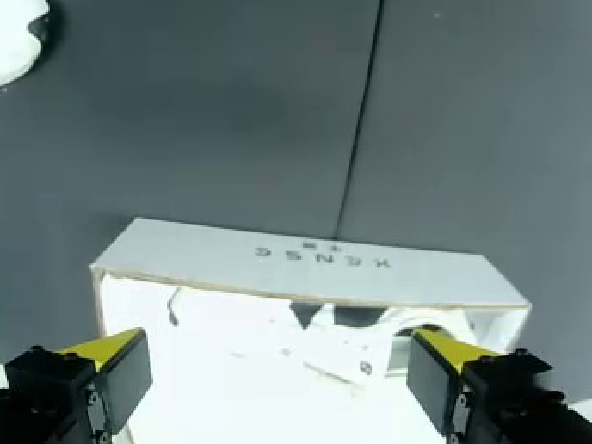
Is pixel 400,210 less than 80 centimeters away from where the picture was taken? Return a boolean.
True
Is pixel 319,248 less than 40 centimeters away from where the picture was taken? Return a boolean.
True
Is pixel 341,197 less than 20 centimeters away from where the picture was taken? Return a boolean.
False
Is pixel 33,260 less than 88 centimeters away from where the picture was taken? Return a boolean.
True
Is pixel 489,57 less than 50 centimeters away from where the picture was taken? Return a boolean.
True
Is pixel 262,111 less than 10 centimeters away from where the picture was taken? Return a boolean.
False
